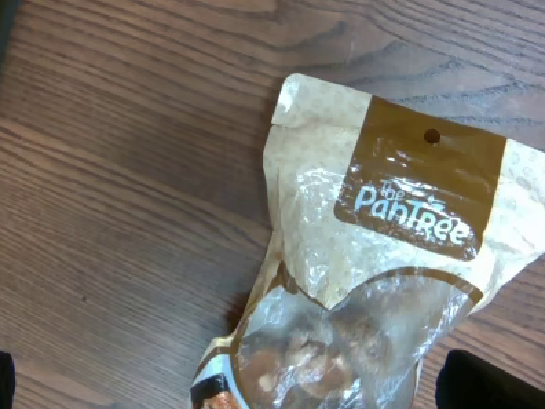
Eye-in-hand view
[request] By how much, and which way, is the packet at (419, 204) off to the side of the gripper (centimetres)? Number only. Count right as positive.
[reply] +9.5
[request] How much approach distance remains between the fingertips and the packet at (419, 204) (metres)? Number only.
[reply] 0.121
